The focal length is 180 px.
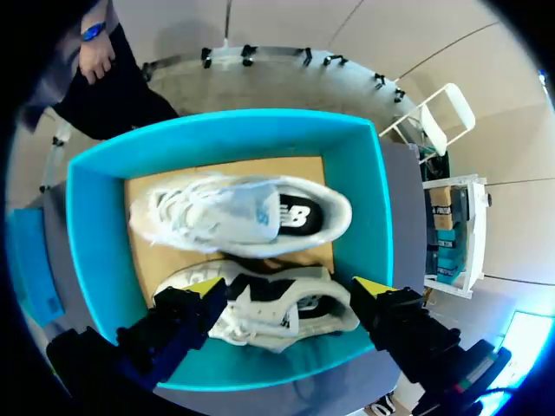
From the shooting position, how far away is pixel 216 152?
0.719 ft

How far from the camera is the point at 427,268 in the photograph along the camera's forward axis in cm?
112.4

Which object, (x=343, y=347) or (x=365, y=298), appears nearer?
(x=365, y=298)

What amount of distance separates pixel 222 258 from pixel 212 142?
0.171 metres

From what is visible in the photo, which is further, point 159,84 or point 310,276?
point 159,84

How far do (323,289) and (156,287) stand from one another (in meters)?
0.270

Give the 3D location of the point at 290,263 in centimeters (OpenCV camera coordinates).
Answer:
(0.1, 8.3, 29.2)

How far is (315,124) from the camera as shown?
17.8 cm

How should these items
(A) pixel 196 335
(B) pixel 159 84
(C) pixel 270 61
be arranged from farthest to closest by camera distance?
(C) pixel 270 61, (B) pixel 159 84, (A) pixel 196 335

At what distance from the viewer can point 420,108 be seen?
0.996 m

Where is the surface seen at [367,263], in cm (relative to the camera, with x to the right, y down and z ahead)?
(10.3, 6.7, 22.2)

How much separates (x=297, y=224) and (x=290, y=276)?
0.083 m

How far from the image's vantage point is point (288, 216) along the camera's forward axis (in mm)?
204

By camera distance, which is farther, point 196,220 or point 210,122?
point 196,220

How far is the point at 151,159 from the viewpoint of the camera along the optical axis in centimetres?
17.5

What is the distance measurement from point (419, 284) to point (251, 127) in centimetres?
56.2

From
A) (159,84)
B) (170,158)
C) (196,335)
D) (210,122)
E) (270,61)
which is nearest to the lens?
(196,335)

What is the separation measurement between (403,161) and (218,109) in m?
1.091

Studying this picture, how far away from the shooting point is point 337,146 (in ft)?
0.823

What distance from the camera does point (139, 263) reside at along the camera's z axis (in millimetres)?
221

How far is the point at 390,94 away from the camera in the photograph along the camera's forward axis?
142.3cm

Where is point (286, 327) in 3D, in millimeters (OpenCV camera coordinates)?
(-4, 132, 182)

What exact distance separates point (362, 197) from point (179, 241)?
0.220 meters
